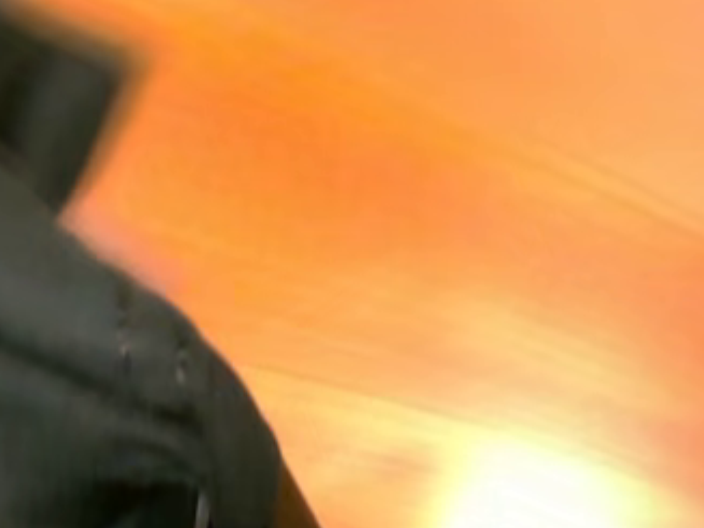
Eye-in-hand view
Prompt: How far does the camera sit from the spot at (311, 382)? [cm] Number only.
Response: 47.2

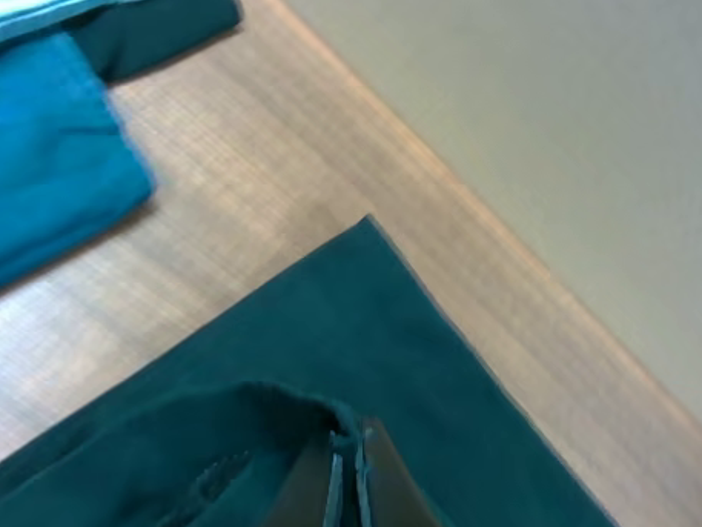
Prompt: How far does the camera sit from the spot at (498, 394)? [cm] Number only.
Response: 34.7

